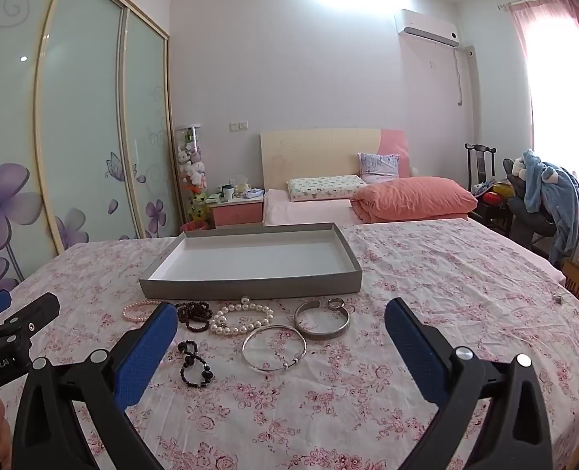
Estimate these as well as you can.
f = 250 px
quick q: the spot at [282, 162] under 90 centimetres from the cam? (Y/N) N
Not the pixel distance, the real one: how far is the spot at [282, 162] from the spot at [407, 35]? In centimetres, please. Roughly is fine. 212 centimetres
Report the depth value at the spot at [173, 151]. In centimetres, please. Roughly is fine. 219 centimetres
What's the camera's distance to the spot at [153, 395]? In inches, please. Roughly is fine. 7 inches
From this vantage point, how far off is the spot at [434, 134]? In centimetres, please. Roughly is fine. 230 centimetres
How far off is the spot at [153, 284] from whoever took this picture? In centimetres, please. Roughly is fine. 32 centimetres
